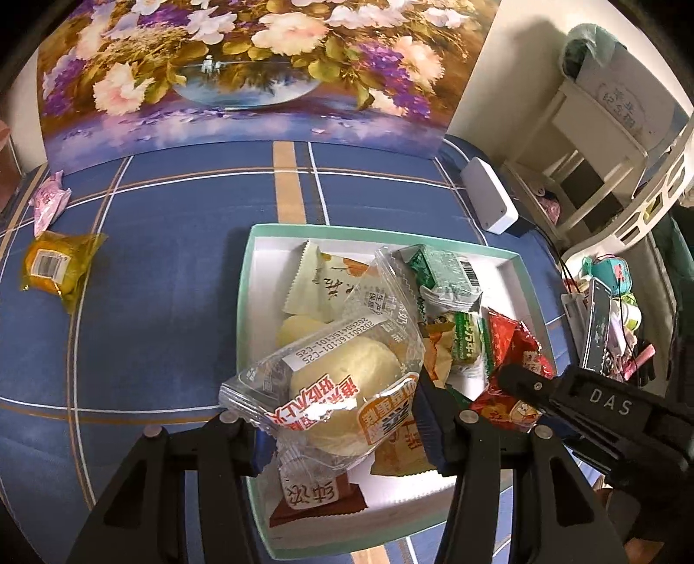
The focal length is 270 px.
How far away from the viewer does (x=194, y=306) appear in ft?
0.59

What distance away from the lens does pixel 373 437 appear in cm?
9.3

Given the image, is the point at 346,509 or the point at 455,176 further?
the point at 455,176

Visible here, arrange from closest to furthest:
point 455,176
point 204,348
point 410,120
point 204,348
point 410,120
point 455,176

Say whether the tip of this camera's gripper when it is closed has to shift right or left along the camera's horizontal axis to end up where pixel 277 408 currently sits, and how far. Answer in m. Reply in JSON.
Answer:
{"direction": "left", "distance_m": 0.022}

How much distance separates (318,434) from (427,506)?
15.4 cm

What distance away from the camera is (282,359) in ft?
0.30

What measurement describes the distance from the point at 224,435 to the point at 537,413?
17.3cm

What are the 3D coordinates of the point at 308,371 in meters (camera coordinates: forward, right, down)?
(0.088, -0.013, 0.025)

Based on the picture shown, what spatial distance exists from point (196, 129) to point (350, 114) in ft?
0.63

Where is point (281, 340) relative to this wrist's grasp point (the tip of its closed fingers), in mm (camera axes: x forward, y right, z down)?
(31, -40, -8)

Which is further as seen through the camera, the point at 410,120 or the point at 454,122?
the point at 454,122

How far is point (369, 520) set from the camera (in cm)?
14.2

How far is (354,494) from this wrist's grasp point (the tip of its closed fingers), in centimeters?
8.6

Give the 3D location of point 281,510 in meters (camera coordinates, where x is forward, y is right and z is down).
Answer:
(0.118, -0.039, 0.127)

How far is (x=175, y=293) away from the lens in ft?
0.58

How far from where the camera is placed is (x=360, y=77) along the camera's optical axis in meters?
0.24

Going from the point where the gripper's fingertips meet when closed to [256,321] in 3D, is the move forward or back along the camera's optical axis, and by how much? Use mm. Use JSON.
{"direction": "forward", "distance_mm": 55}

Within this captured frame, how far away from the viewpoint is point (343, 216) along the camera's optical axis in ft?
0.84

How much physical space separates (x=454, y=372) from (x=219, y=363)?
18.5 centimetres

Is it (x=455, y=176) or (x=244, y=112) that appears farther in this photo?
(x=455, y=176)

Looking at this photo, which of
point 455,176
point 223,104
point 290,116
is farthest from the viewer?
point 455,176

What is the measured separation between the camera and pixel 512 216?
0.28 m

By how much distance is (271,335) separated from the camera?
0.605 feet

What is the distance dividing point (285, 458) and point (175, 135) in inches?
13.69

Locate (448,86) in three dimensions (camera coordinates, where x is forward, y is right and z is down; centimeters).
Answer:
(25.6, 13.9, -28.5)

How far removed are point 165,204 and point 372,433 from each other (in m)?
0.26
